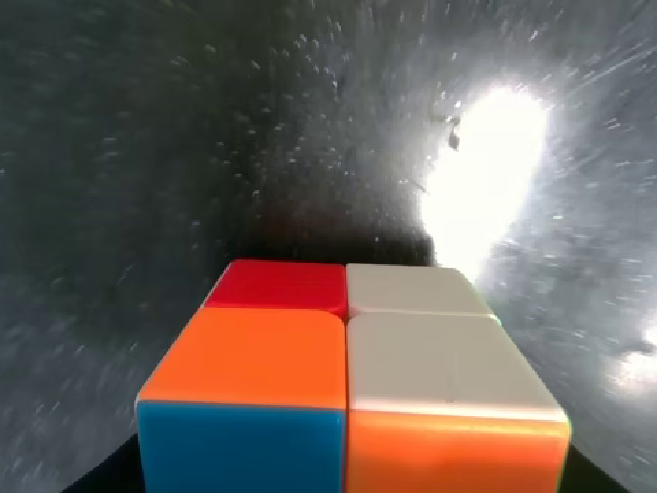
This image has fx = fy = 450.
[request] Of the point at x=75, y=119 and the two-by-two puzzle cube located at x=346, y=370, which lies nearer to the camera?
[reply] the two-by-two puzzle cube located at x=346, y=370
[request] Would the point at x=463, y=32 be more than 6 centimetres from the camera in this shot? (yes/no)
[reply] yes
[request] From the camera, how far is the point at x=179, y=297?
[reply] 11.1 centimetres
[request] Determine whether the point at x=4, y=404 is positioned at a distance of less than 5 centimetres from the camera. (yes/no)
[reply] no
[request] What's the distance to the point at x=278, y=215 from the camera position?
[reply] 10.6 centimetres
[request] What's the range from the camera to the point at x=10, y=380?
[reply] 11.8 centimetres
